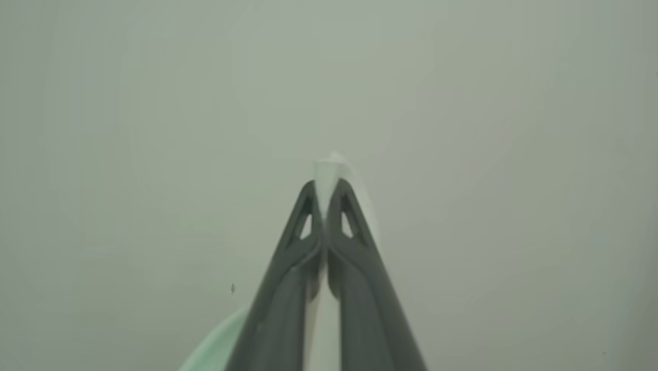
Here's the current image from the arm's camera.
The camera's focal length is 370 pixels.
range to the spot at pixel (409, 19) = 0.40 meters
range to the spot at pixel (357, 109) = 0.40 meters
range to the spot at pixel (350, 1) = 0.38 meters
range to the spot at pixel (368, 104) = 0.40 meters
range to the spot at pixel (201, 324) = 0.34 meters
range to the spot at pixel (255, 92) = 0.38 meters
